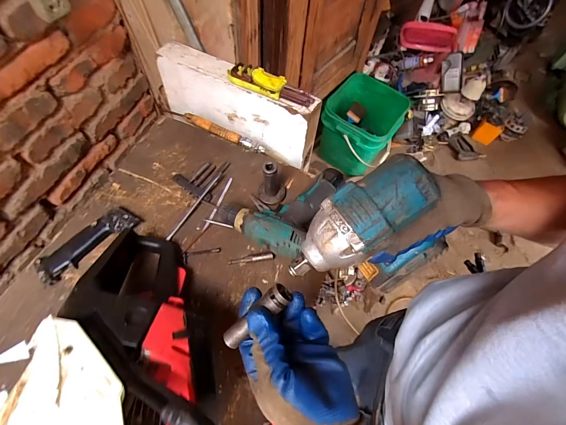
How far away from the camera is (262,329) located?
27.2cm

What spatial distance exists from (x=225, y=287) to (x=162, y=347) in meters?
0.18

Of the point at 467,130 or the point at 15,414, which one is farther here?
the point at 467,130

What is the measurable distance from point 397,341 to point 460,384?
123mm

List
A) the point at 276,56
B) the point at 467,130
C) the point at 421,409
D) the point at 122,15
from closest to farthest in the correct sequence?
the point at 421,409
the point at 122,15
the point at 276,56
the point at 467,130

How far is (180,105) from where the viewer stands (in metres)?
0.74

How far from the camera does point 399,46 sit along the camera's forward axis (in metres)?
1.92

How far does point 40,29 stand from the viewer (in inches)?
23.08

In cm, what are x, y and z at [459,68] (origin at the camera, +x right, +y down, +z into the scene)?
(89.6, -72.7, 159.1)

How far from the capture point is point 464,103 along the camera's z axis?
1.63 metres

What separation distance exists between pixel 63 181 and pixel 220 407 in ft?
2.10

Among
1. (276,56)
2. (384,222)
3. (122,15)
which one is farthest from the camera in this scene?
(276,56)

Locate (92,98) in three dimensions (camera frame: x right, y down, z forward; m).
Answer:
(-0.454, -0.272, 0.749)

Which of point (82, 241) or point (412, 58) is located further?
point (412, 58)

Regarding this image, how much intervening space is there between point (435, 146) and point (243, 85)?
1347 mm

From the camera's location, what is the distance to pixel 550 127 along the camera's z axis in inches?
65.37

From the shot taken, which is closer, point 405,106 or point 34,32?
point 34,32

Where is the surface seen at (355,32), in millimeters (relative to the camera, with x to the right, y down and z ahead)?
(280, -696, 1217)

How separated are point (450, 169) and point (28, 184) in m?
1.71

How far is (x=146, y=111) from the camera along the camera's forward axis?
92.1cm

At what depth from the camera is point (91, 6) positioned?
67.5 centimetres

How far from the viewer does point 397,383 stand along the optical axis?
370 millimetres

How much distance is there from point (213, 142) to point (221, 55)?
1.092ft
